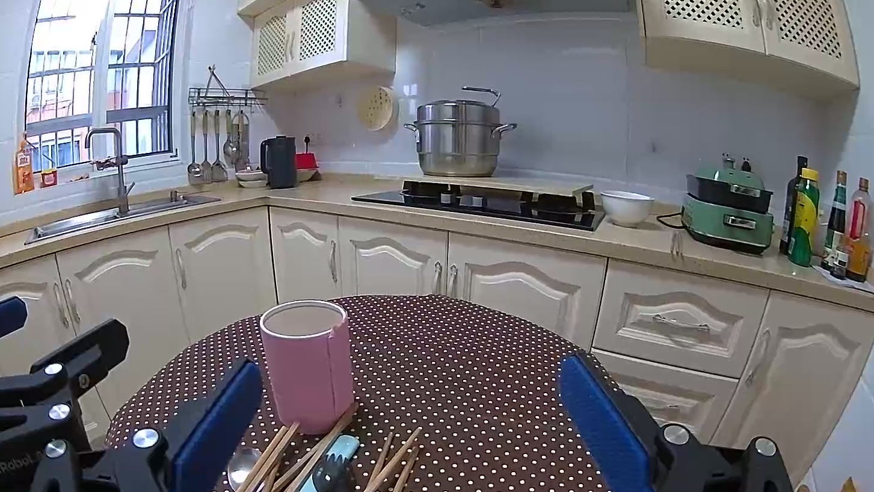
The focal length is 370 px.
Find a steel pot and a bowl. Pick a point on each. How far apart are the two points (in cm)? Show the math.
Steel pot: at (457, 133), depth ≈ 110.1 cm
Bowl: at (627, 209), depth ≈ 82.2 cm
Difference in the image plane ≈ 48.1 cm
Depth difference = 110.1 - 82.2 = 27.9 cm
Total distance = √(difference in the image plane² + depth difference²) = √(48.1² + 27.9²) = 55.6 cm
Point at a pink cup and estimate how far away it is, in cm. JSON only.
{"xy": [304, 340], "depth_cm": 28.8}
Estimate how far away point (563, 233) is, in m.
0.78
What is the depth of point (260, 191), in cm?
151.0
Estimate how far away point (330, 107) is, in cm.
185.5
